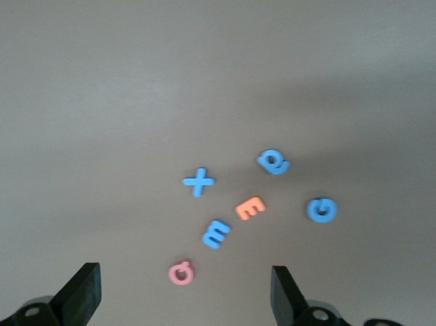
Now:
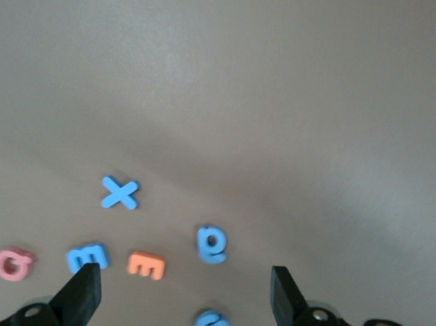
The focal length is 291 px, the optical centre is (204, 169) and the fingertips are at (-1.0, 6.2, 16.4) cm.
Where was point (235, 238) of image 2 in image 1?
[284, 146]
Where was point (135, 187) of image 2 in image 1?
[203, 170]
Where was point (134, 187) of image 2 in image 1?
[203, 171]
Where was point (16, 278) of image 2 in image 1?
[189, 279]
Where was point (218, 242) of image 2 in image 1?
[276, 157]
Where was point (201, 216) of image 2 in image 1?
[252, 152]
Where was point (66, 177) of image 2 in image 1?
[164, 199]
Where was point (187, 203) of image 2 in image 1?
[238, 152]
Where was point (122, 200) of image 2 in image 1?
[204, 184]
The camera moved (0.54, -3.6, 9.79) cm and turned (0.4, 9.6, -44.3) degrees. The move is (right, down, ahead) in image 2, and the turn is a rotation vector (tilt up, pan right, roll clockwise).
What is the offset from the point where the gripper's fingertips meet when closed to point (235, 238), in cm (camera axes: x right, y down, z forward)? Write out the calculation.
In image 1: (284, 146)
Lens distortion: small
Corrected for the turn = (284, 146) rotated by (-0.4, -9.6, 44.3) degrees = (231, 191)
Disparity in y = 191 − 238 = -47 px
Pixels from centre = 191 − 169 = 22 px
Depth = (focal length × move down − pixels from centre × move ahead) ÷ disparity = (291 × (-3.6) − 22 × 9.79) ÷ (-47) = (-1047.6 − 215.38) ÷ (-47) = -1262.98 ÷ (-47) = 26.9 cm
Right of the camera = (x − centre x) × depth ÷ focal length = (235 − 204) × 26.9 ÷ 291 = 2.9 cm
Down from the camera = (y − centre y) × depth ÷ focal length = (238 − 169) × 26.9 ÷ 291 = 6.4 cm
Offset = (right, down, depth) − fingertips = (2.9, 6.4, 26.9) − (-1.0, 6.2, 16.4) = (3.9, 0.2, 10.5) cm
Between the fingers? no
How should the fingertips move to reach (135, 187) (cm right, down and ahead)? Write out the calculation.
In image 1: (203, 170)
Lens distortion: small
Corrected for the turn = (203, 170) rotated by (-0.4, -9.6, 44.3) degrees = (157, 153)
Disparity in y = 153 − 187 = -34 px
Pixels from centre = 153 − 169 = -16 px
Depth = (focal length × move down − pixels from centre × move ahead) ÷ disparity = (291 × (-3.6) − (-16) × 9.79) ÷ (-34) = (-1047.6 − (-156.64)) ÷ (-34) = -890.96 ÷ (-34) = 26.2 cm
Right of the camera = (x − centre x) × depth ÷ focal length = (135 − 204) × 26.2 ÷ 291 = -6.2 cm
Down from the camera = (y − centre y) × depth ÷ focal length = (187 − 169) × 26.2 ÷ 291 = 1.6 cm
Offset = (right, down, depth) − fingertips = (-6.2, 1.6, 26.2) − (-1.0, 6.2, 16.4) = (-5.2, -4.6, 9.8) cm
Between the fingers? no
